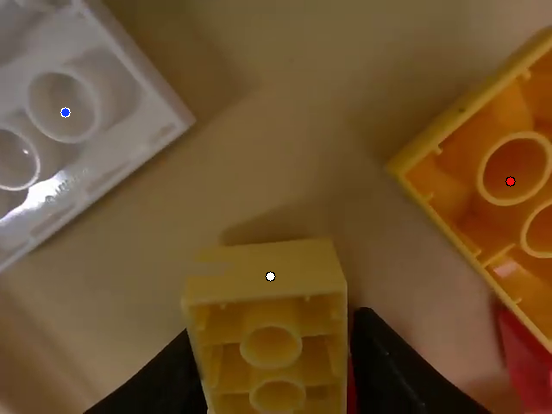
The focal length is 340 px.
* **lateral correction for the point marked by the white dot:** left: 3 millimetres
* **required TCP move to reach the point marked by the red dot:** right: 44 millimetres, then up: 49 millimetres, then back: 9 millimetres
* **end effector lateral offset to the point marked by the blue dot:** left: 43 millimetres
